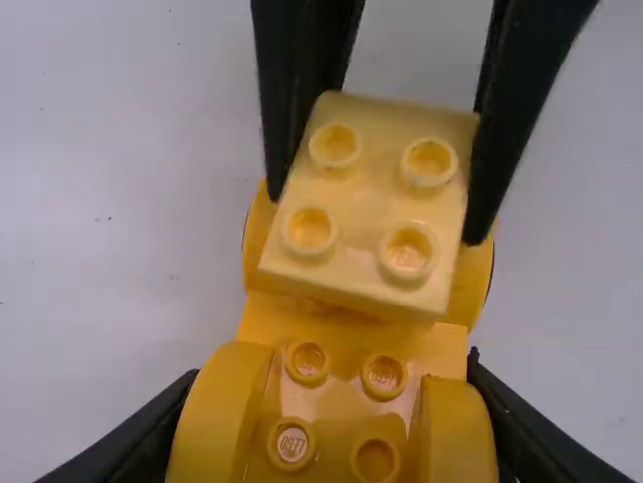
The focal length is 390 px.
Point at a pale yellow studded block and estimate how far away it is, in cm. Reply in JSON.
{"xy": [367, 228], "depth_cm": 6.9}
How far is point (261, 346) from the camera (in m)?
0.083
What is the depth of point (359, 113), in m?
0.078
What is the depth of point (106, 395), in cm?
10.0
